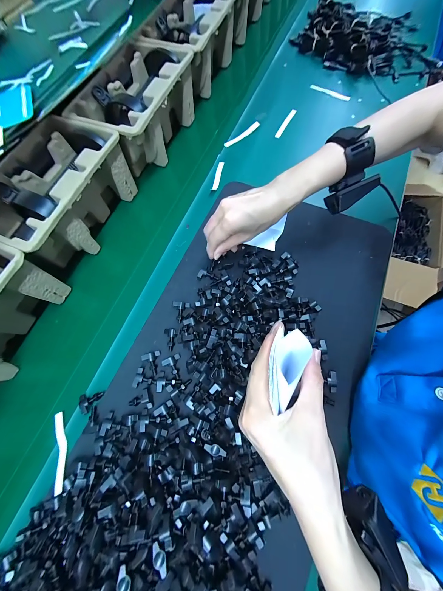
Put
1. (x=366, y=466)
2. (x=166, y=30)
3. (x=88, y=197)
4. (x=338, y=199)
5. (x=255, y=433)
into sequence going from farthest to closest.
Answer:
(x=166, y=30)
(x=88, y=197)
(x=338, y=199)
(x=366, y=466)
(x=255, y=433)

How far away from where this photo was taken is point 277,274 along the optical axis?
340 millimetres

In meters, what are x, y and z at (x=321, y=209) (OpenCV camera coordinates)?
(0.177, -0.151, 0.385)

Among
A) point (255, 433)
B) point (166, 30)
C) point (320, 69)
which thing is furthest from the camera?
point (320, 69)

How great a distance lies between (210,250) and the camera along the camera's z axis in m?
0.318

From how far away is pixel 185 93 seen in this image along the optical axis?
419 millimetres

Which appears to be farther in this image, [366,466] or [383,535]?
[366,466]

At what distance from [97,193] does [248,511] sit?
1.638 feet

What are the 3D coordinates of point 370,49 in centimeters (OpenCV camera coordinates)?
(31.2, -51.3, 45.5)

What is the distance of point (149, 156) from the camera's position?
42.5 centimetres

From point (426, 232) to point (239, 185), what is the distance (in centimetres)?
101.0

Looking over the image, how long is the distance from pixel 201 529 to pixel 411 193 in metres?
1.349

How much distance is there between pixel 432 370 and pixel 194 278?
0.298 m

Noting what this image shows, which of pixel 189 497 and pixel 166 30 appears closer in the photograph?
pixel 189 497

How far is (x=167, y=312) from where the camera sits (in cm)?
33.8

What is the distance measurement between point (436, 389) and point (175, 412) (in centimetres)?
27.0

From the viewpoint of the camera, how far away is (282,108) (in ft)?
1.518

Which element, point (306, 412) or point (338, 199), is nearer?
point (306, 412)

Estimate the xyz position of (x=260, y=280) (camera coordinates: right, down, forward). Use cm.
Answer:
(6.1, -2.3, 33.6)

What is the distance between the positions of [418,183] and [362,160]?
1153 millimetres

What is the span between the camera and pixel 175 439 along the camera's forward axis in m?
0.271

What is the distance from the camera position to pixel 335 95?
479 mm

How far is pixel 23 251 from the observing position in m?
0.275
